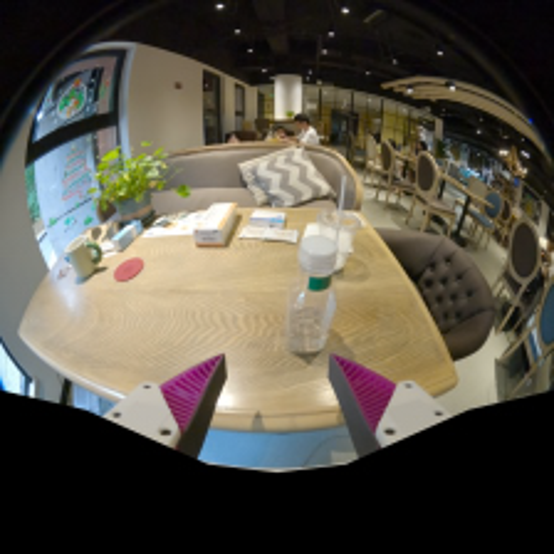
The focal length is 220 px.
Q1. How much is the width of the white bottle-like container? Tell me briefly.
A1. Close to 4.9 centimetres.

Q2. What's the camera depth reading for the red round coaster? Answer in a sentence.
A2. It's about 43.2 centimetres away.

Q3. Could you estimate how far the potted green plant at column 127, row 184 is from the camera? Answer in a sentence.
A3. The camera is 48.6 centimetres from the potted green plant at column 127, row 184.

